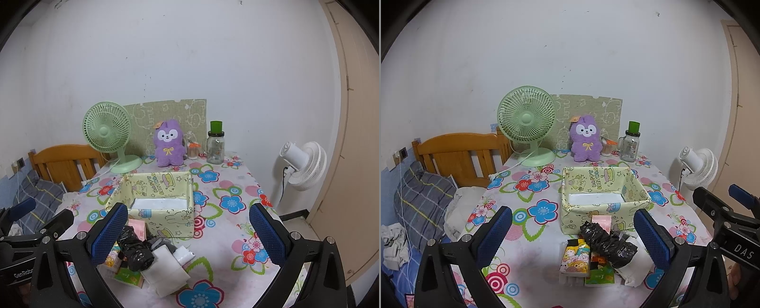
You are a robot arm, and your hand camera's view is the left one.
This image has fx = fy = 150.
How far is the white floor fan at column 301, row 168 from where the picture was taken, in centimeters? 59.4 cm or so.
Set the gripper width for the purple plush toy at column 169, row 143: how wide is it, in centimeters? Approximately 12.9 cm.
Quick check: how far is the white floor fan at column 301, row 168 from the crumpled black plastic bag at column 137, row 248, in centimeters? 78.6 cm or so.
